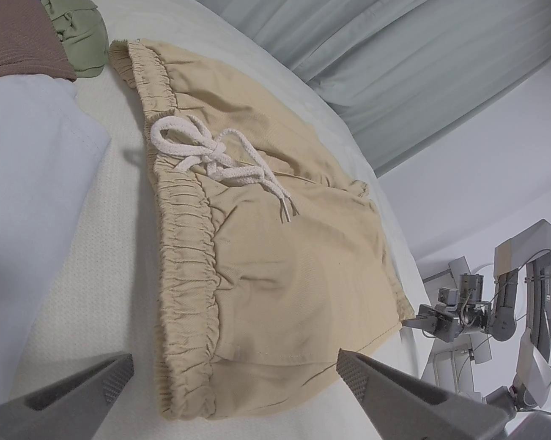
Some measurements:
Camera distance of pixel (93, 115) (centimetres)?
11.8
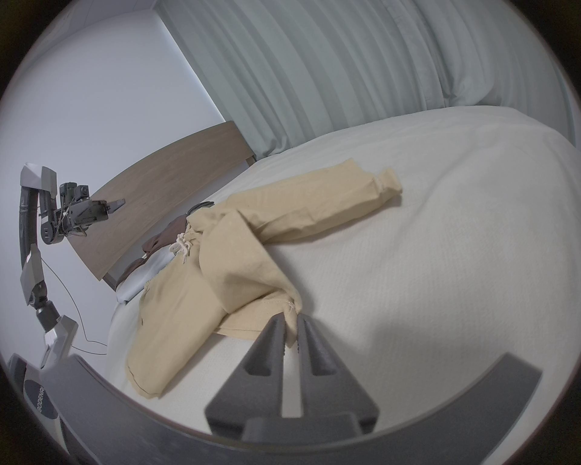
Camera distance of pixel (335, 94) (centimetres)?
75.6
